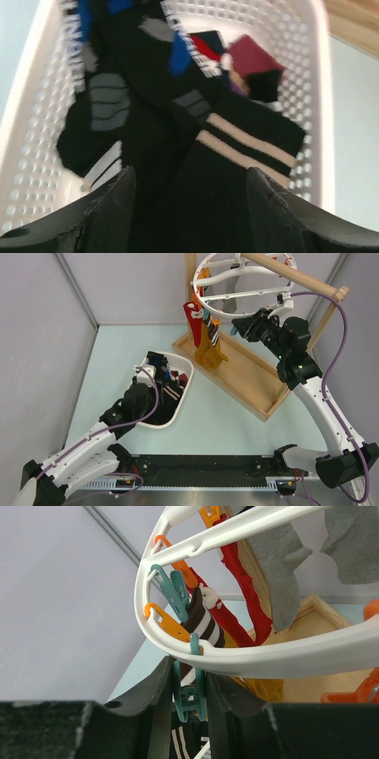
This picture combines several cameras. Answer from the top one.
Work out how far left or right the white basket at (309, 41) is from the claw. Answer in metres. 0.103 m right.
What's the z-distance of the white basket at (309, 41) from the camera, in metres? 0.265 m.
